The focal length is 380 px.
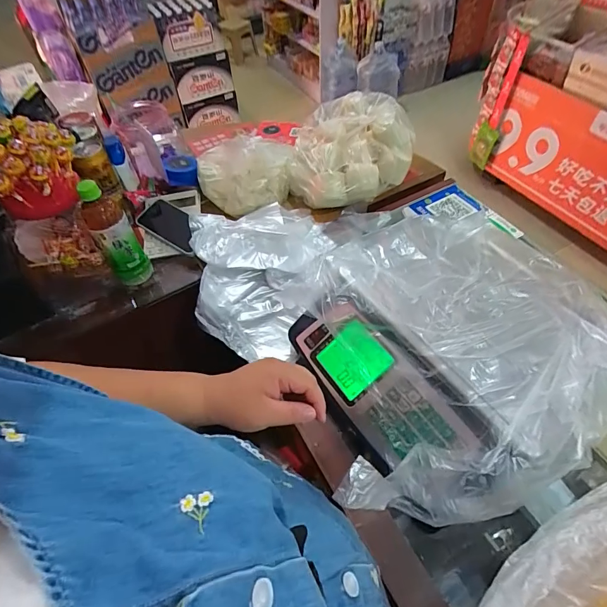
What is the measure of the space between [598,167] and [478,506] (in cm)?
200.5

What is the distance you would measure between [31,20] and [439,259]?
2.550 meters

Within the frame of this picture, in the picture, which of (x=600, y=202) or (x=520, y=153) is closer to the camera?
(x=600, y=202)

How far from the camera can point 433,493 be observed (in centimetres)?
39.4

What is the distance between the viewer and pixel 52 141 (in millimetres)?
576

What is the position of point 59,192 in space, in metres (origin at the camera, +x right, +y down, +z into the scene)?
(-0.408, -0.186, 0.639)

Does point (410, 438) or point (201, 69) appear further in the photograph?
point (201, 69)

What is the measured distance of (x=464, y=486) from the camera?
15.33 inches

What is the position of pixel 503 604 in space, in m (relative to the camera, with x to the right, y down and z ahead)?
(0.168, 0.253, 0.321)

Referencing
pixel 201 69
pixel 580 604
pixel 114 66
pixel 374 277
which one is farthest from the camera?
pixel 201 69

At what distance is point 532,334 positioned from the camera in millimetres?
492

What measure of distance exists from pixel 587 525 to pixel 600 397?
0.491 feet

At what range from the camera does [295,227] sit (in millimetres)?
796

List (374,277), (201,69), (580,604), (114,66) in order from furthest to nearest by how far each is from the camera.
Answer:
1. (201,69)
2. (114,66)
3. (374,277)
4. (580,604)

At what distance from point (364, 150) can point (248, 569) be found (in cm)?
76.4

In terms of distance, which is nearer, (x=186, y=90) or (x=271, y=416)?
(x=271, y=416)

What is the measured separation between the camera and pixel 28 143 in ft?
1.821

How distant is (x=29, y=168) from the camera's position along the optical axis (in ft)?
1.850

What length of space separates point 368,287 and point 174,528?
413 millimetres

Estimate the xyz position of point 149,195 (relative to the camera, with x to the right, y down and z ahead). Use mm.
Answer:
(-335, -236, 832)

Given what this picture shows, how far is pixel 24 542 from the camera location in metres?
0.163

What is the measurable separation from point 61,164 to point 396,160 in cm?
58.4

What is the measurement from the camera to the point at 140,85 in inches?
85.92
